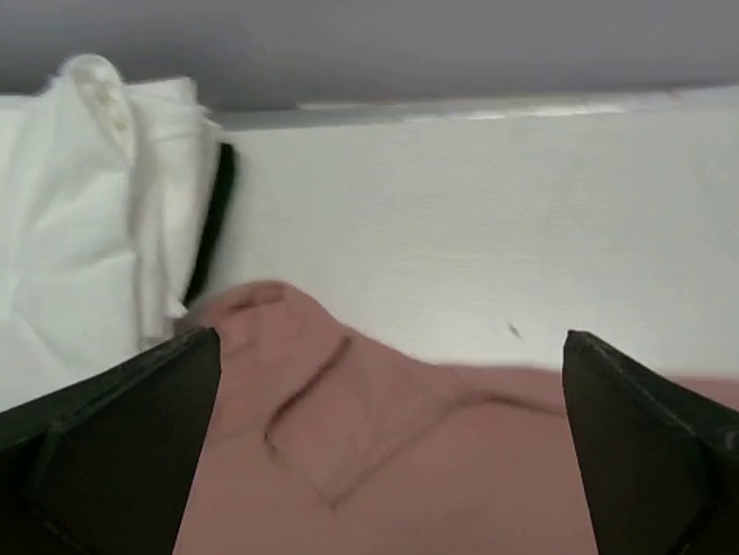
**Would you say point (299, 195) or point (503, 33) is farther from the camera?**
Point (299, 195) lies farther out.

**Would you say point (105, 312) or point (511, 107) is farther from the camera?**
Point (511, 107) lies farther out.

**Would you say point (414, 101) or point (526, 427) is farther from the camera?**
Point (414, 101) lies farther out.

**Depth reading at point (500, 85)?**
45.5 centimeters, roughly.

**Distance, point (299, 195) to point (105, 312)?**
Estimated: 17.1 centimeters.

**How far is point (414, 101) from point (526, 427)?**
About 25.8 centimeters, straight-line.

